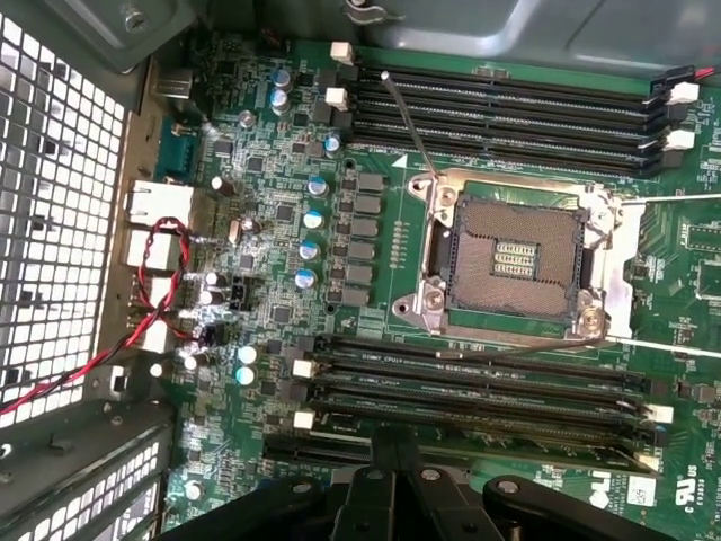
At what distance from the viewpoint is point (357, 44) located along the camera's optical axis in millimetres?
207

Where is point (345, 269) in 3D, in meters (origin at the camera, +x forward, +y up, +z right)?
(0.201, 0.003, -0.006)

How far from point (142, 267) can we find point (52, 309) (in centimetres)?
3.9

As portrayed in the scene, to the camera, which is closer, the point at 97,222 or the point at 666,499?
the point at 97,222

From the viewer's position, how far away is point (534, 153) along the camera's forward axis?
0.201 meters

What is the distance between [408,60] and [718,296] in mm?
178

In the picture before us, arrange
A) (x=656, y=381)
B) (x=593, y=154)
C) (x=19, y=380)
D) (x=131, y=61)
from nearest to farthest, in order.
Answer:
(x=19, y=380)
(x=131, y=61)
(x=656, y=381)
(x=593, y=154)

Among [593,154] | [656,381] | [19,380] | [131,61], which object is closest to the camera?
[19,380]

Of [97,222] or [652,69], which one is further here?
[652,69]

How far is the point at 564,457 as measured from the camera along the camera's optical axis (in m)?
0.172

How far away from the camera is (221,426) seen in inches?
7.88

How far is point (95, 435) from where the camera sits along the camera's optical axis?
0.159m

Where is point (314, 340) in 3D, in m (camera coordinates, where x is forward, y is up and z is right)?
(0.182, -0.027, -0.018)

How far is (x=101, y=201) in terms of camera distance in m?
0.161

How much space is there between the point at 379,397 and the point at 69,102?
15.9 cm

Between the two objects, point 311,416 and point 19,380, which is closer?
point 19,380

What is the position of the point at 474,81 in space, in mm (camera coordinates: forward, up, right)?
(202, 89, 53)

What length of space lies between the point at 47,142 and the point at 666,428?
0.263 metres

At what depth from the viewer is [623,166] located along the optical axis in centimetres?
19.8

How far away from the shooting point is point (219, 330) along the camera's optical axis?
0.194m

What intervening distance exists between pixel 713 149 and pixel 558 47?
0.087m

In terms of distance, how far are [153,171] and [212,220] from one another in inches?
1.24

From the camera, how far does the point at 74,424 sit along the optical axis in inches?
6.26
